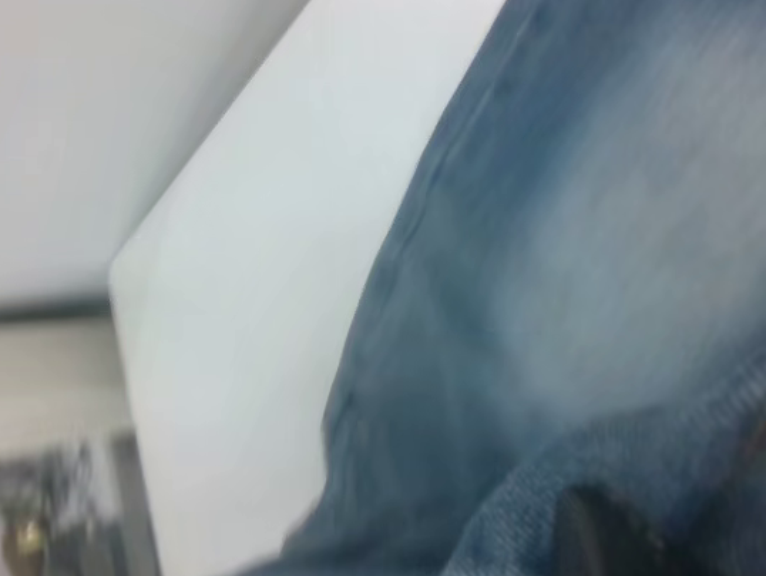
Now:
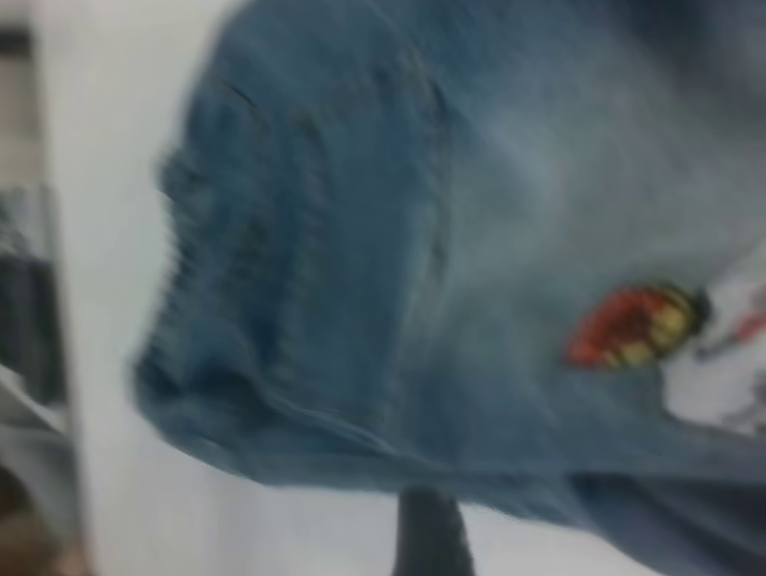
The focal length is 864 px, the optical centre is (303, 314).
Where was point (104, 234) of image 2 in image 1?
[195, 450]
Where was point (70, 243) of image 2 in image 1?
[160, 470]
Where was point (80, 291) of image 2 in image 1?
[173, 512]
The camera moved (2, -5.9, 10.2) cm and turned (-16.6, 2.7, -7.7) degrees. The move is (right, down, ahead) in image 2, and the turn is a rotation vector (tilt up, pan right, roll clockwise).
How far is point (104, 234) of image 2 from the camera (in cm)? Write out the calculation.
In image 1: (195, 450)
Lens distortion: small
Corrected for the turn = (195, 450) rotated by (16.6, -2.7, 7.7) degrees = (153, 180)
Parallax in y = 180 - 234 = -54 px
Pixels from centre = 180 - 314 = -134 px
Depth = (focal length × move down - pixels from centre × move ahead) / parallax = (864 × (-5.9) - (-134) × 10.2) / (-54) = (-5097.6 - (-1366.8)) / (-54) = -3730.8 / (-54) = 69.1 cm
